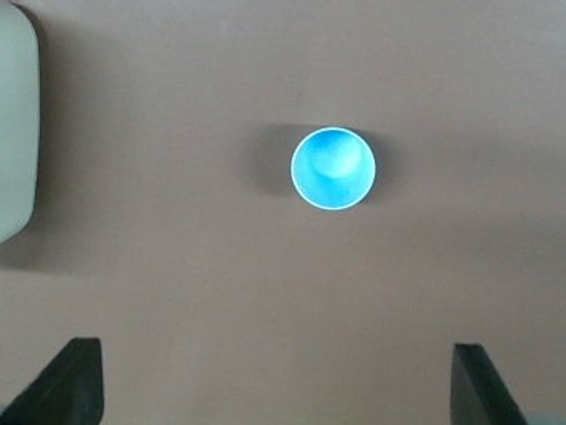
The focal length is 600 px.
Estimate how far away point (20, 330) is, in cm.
67.3
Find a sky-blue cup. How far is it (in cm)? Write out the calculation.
Pixel: (332, 164)
Opposite edges: (304, 198), (362, 139)
Apparent span = √((362 - 304)² + (198 - 139)²) = 83 px
True span ≈ 8.5 cm
Depth = focal length · true span / apparent span = 600 · 8.5 / 83 = 61.4 cm
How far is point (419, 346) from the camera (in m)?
0.668
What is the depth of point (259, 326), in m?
0.667
